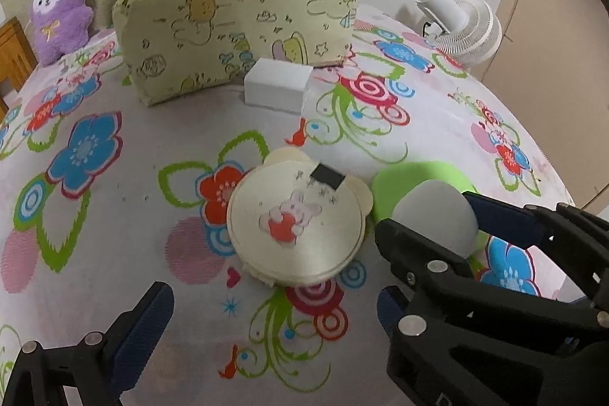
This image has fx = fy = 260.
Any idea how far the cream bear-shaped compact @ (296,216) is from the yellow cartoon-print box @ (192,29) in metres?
0.152 m
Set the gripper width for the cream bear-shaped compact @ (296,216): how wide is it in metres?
0.073 m
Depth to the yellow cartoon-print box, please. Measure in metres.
0.147 m
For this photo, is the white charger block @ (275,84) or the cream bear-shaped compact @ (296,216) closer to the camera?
the cream bear-shaped compact
